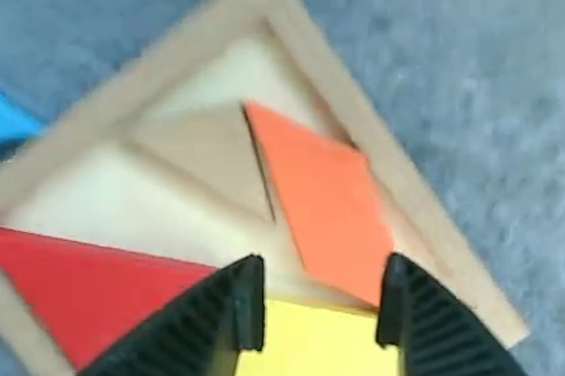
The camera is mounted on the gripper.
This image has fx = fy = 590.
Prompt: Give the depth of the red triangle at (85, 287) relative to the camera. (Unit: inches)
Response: Approx. 6.4 in

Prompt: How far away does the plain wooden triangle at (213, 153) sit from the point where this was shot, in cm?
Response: Approx. 16.3 cm

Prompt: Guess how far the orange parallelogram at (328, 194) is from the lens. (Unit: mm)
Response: Approx. 158 mm

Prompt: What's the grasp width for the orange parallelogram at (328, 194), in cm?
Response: Approx. 2.6 cm

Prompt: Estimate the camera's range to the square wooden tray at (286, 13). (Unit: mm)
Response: Approx. 155 mm

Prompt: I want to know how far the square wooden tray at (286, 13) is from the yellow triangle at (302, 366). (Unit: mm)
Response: Approx. 95 mm

